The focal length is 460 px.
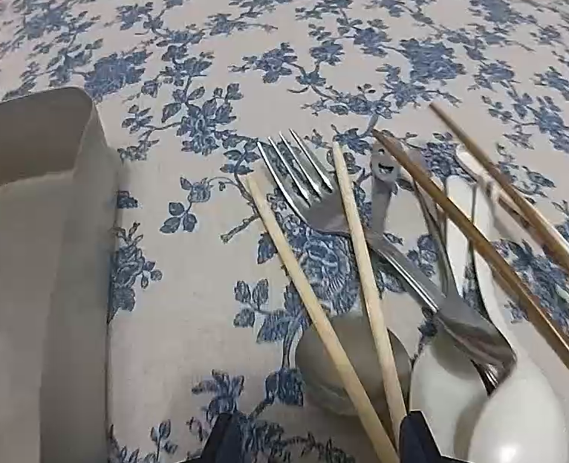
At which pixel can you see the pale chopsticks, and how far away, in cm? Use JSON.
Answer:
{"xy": [315, 310], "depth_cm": 16.5}

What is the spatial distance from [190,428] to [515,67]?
0.352 metres

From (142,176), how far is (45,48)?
22.2cm

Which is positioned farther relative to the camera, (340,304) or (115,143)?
(115,143)

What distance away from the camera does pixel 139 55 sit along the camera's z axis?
31.4 cm

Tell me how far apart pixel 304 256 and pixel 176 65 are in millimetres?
188

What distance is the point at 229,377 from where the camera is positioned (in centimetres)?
16.3

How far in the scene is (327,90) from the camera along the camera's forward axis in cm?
28.1

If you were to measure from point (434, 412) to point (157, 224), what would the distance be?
14.6 centimetres

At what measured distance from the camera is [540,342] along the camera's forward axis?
0.564 ft

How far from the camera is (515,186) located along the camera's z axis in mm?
232

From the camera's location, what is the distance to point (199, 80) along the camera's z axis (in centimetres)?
28.9

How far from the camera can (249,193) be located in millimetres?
222

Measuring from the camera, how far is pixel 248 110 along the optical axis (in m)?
0.266

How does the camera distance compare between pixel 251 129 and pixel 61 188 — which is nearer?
pixel 61 188

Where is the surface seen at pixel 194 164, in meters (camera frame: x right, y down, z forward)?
(-0.047, -0.036, 0.235)

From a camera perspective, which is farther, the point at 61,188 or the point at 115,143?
the point at 115,143

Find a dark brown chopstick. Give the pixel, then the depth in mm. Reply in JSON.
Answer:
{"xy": [508, 280], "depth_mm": 189}

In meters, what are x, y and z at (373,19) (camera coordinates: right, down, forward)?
(0.071, -0.185, 0.358)
